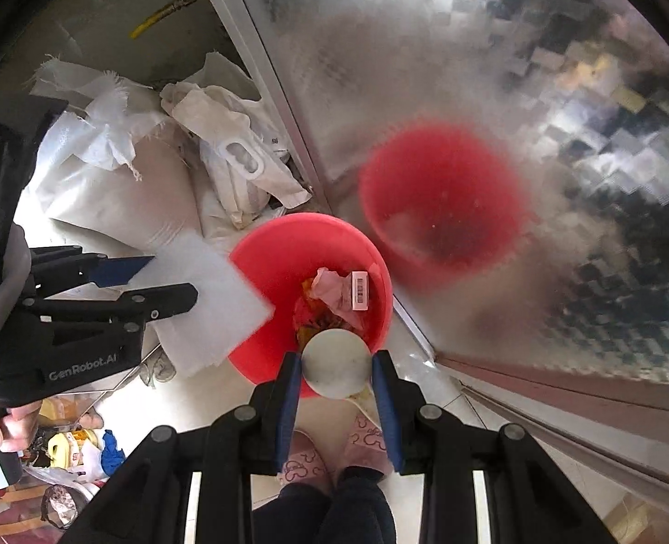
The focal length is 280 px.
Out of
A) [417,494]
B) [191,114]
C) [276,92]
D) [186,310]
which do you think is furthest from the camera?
[417,494]

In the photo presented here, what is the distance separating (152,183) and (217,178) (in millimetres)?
110

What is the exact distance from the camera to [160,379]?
0.57 meters

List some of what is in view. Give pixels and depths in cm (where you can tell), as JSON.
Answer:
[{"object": "small barcoded box", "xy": [361, 290], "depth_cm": 40.3}, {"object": "white ball", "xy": [334, 374], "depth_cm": 11.7}, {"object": "white paper towel", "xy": [215, 304]}, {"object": "red bucket", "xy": [265, 272], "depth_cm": 41.4}]

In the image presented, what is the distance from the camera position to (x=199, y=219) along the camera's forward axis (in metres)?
0.45

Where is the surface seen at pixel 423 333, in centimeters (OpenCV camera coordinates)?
(14.5, 10.0, 43.8)

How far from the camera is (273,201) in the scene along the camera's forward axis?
48.0 centimetres

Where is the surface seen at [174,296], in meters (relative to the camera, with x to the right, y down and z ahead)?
(-0.091, 0.013, 0.142)

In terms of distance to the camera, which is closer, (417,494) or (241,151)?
(241,151)

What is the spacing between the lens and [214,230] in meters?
0.46

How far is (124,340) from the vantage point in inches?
3.43

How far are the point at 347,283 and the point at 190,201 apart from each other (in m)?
0.30

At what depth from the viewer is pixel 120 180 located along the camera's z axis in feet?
0.85

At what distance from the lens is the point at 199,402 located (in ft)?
1.82

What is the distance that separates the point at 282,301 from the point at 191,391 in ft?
1.14

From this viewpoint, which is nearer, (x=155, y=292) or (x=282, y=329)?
(x=155, y=292)

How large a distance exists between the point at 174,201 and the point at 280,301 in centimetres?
24.8

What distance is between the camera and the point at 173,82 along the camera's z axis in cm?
25.8
